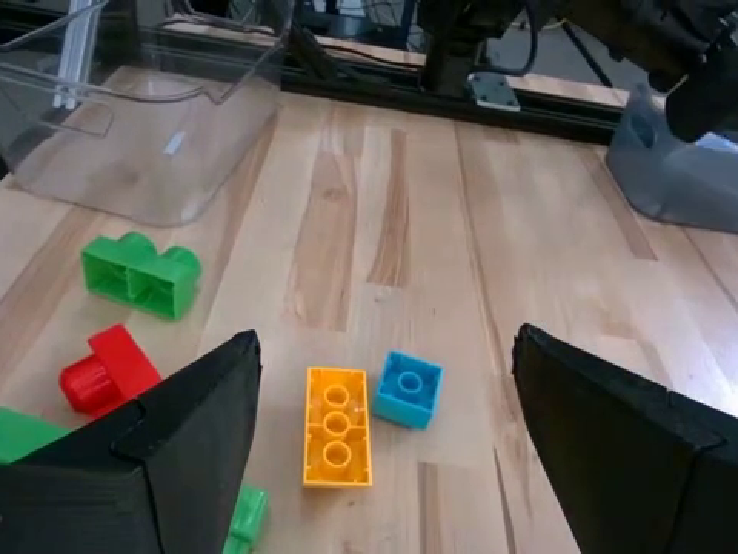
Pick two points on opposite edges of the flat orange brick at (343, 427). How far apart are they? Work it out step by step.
Actual size ≈ 3.2 cm
Edge pixels: (305, 427), (369, 427)
Apparent size = 369 − 305 = 64 px
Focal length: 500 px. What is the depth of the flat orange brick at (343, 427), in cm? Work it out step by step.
Depth = focal length × actual size / apparent size = 500 × 3.2 / 64 = 25.0 cm
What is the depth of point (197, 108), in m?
0.32
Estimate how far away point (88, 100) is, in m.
0.30
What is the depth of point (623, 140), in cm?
51.3
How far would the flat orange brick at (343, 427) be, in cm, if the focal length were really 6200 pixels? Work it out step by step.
Depth = focal length × actual size / apparent size = 6200 × 3.2 / 64 = 310.0 cm
